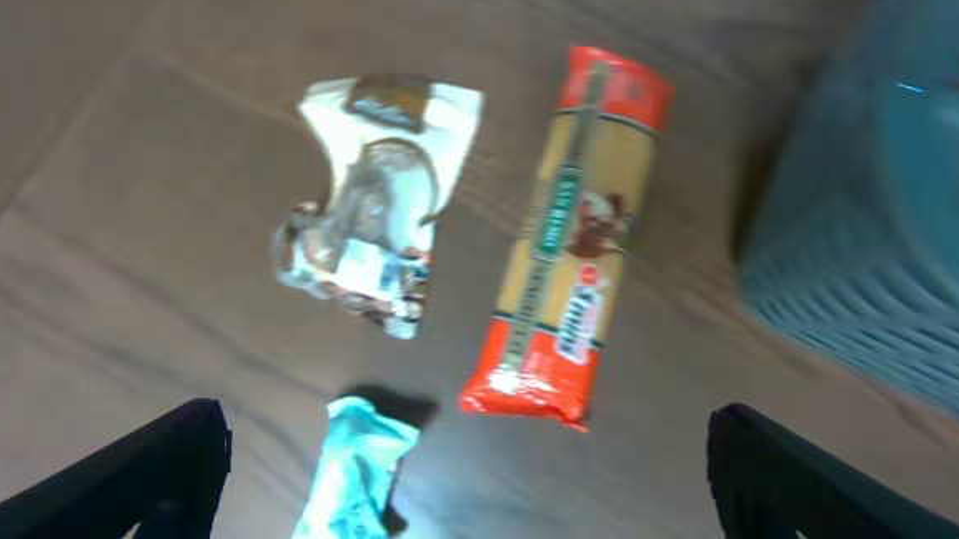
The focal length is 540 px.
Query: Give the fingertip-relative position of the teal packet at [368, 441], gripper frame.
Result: 0.069 metres to the left; 0.225 metres down; 0.210 metres forward
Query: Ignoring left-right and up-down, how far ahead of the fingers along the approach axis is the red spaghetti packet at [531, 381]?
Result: 0.242 metres
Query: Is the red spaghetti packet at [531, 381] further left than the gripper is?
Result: Nope
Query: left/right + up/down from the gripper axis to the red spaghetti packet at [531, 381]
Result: 0.048 metres to the right; 0.197 metres down
